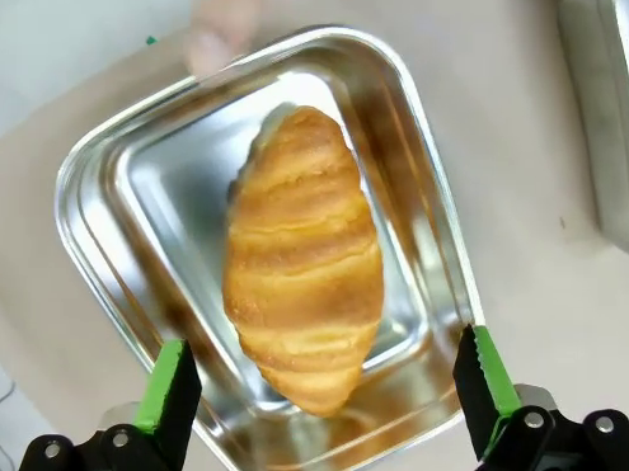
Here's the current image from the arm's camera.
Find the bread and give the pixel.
<304, 258>
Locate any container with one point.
<103, 217>
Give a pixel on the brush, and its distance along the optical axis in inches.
The camera can't see the brush from here.
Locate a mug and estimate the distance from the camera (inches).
I don't see a mug.
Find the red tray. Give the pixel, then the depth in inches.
I can't find the red tray in this picture.
